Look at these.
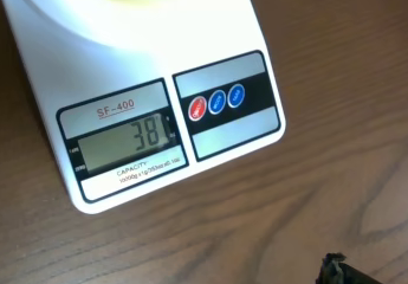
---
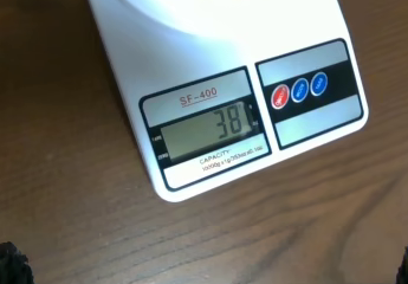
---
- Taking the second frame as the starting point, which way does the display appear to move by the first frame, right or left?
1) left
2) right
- 1
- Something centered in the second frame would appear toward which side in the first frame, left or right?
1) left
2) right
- 1
